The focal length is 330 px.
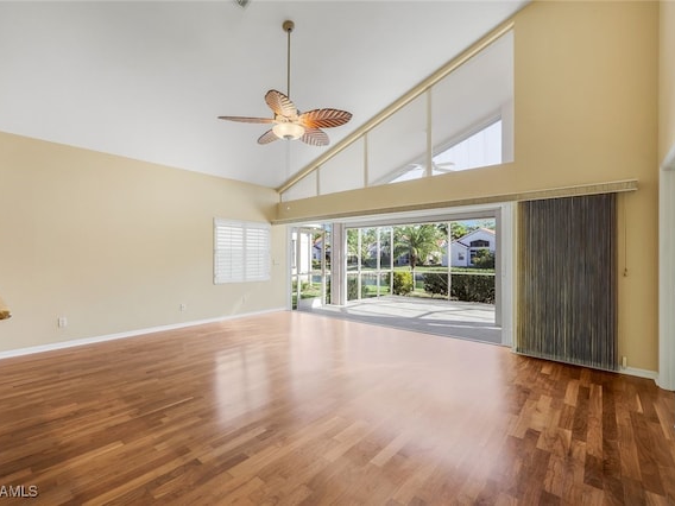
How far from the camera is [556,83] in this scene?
4067 millimetres

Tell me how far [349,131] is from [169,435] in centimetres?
537

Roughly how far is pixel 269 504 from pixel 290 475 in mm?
245

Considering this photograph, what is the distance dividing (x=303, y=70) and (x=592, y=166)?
3670 millimetres

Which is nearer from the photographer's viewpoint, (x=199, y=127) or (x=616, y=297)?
(x=616, y=297)

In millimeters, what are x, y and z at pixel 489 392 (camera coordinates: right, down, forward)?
(1453, 1342, 3210)

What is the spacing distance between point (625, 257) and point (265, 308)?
20.5 ft

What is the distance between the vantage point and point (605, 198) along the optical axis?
12.4 ft

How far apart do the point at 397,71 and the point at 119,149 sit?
434cm

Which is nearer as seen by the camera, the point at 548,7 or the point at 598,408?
the point at 598,408

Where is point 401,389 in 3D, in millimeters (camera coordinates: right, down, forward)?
(624, 1340, 3285)

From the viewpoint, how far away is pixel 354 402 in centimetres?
300

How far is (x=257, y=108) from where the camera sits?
4.82 metres

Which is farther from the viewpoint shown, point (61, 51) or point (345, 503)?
point (61, 51)

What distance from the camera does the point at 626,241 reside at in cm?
372

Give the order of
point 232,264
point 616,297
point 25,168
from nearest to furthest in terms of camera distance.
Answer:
1. point 616,297
2. point 25,168
3. point 232,264

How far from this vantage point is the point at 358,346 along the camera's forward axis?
4790 mm

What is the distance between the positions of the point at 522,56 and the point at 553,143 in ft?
4.13

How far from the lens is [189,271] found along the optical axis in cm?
615

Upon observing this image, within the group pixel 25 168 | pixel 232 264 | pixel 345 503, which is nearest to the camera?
pixel 345 503

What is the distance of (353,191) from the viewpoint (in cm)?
622

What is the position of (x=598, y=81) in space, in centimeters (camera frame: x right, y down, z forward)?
(296, -195, 380)

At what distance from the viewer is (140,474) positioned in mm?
2016
